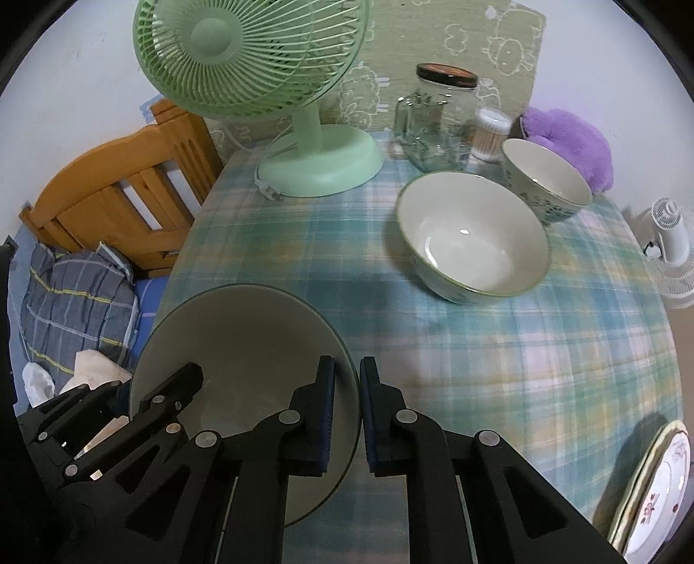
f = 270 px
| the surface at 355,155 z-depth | 30 cm |
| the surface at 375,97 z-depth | 33 cm |
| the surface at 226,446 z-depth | 7 cm |
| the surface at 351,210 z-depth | 28 cm |
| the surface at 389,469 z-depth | 6 cm |
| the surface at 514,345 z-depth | 19 cm |
